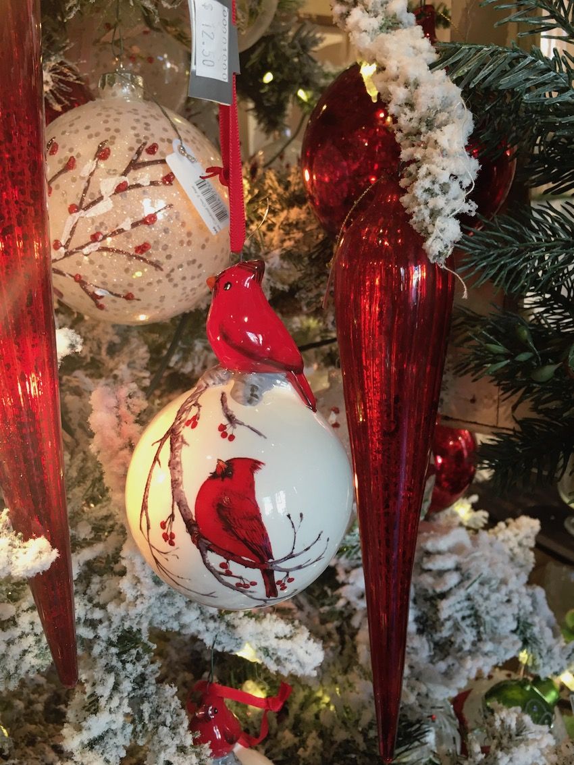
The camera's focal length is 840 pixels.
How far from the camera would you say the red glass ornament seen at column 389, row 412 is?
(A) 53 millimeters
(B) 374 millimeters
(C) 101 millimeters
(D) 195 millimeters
B
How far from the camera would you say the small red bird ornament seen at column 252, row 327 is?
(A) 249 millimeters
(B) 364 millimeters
B
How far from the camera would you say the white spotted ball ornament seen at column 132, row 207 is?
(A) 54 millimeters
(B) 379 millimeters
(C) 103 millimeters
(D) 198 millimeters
B
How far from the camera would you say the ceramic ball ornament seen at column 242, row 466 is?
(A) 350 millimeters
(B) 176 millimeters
A
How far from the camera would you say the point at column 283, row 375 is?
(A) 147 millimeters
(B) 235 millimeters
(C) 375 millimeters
C
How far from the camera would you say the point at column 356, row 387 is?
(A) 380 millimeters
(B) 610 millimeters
A
